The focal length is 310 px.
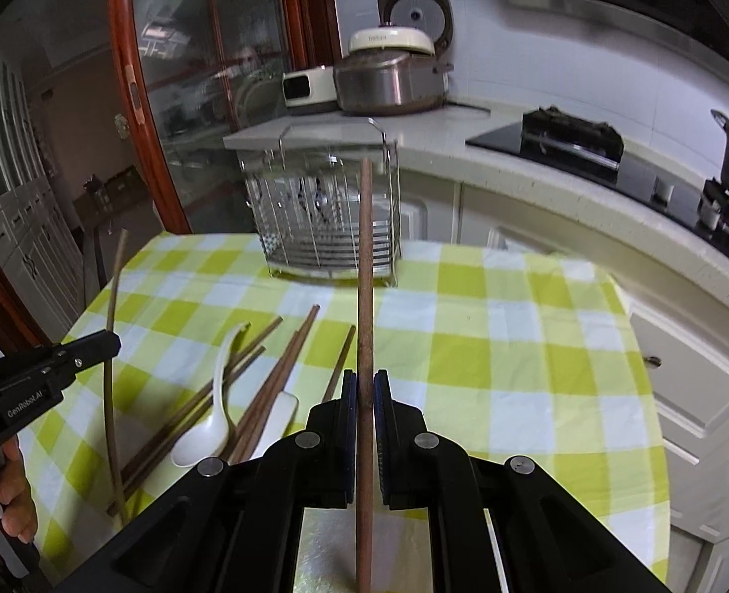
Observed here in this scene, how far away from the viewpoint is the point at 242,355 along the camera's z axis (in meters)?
0.286

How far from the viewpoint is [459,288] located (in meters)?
0.336

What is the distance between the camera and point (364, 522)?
9.5cm

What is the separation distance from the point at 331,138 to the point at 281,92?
780 mm

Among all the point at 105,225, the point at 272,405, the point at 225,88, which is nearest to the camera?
the point at 272,405

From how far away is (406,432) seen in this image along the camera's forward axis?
0.272 ft

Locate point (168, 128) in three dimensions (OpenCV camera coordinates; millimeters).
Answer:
(-654, -572, 768)

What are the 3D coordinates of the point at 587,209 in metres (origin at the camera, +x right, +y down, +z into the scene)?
(0.283, -0.112, 0.305)

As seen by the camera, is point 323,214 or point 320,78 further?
point 320,78

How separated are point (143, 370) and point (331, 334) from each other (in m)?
0.226

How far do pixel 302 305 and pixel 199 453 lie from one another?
0.628ft

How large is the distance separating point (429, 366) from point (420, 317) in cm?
6.0

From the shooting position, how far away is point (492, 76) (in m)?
0.716

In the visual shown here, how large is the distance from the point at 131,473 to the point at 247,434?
0.132 m

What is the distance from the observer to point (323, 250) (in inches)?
12.64

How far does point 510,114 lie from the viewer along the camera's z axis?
0.739 metres

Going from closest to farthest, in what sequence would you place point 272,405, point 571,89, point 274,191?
point 272,405
point 274,191
point 571,89

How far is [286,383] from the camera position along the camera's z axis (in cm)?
26.2

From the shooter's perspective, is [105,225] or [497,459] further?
[105,225]

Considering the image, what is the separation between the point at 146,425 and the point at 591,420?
41.3cm

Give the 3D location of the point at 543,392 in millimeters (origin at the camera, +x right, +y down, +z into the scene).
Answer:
(158, 83, 229)

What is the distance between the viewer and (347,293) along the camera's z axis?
1.127ft

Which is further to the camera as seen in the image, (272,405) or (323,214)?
(323,214)
